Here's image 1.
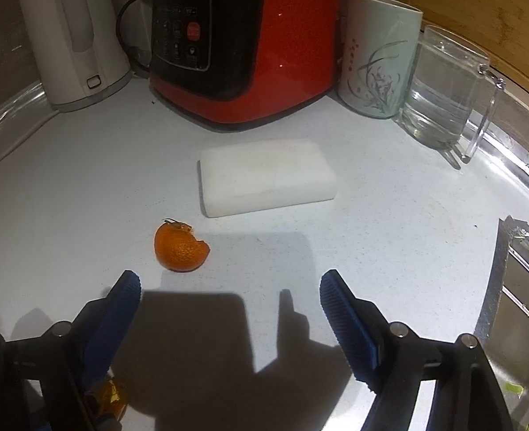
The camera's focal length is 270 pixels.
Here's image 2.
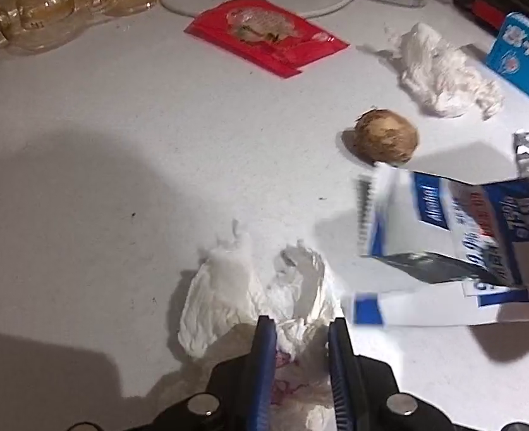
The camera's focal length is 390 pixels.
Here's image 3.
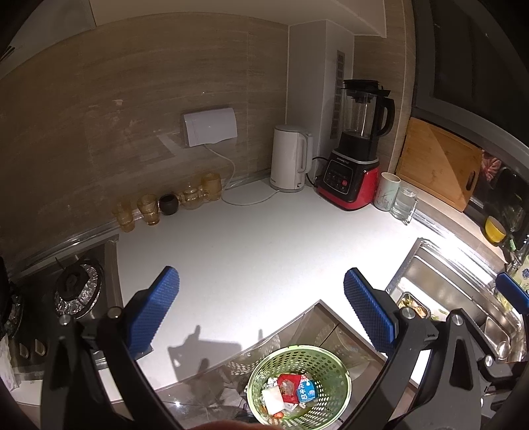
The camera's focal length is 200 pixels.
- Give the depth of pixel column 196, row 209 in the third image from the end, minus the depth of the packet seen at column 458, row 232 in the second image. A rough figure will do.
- 3 centimeters
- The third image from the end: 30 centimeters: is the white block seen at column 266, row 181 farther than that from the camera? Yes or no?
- no
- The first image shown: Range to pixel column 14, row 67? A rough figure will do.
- 28 centimeters
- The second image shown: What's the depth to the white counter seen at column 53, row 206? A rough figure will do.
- 18 centimeters
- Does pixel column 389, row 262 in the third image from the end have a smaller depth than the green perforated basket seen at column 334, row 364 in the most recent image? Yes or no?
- yes
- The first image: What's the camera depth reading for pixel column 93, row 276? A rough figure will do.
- 16 centimeters
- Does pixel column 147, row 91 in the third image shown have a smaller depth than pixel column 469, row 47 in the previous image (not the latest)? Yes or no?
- no
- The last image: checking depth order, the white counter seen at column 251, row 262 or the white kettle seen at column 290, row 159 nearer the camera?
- the white counter
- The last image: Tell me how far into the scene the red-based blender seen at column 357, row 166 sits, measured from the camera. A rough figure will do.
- 64 centimeters
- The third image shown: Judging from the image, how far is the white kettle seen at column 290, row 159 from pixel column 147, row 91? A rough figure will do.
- 57 centimeters
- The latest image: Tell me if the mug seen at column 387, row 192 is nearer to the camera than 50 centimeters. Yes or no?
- no
